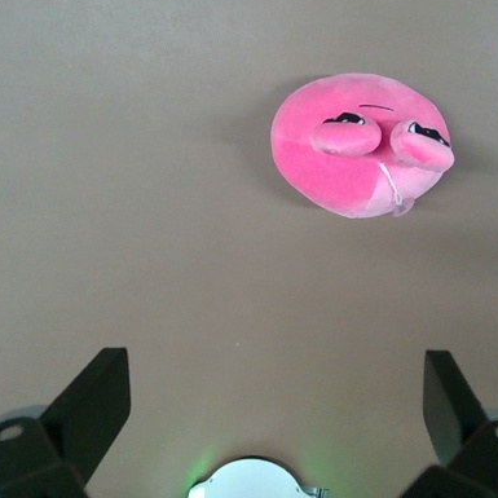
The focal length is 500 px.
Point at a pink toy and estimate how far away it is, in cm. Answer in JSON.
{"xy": [358, 139], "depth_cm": 41.7}
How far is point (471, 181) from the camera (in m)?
0.599
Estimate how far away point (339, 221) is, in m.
0.616
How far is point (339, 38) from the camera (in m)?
0.566
